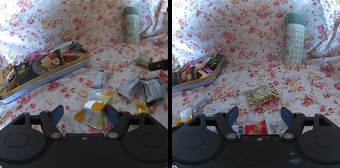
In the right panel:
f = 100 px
**If you measured the yellow-and-black packet at x=263, y=95 with a tape, what would you get along its longest side? Reply in plain English.**
Looks like 6.7 centimetres.

**Which is nearest the camera out of the pale green bottle at x=294, y=40 and the red packet at x=255, y=128? Reply in plain English.**
Looks like the red packet.

**If I'm looking through this camera, how far away is the yellow-and-black packet at x=263, y=95? Reply in plain English.**
Close to 19.3 centimetres.

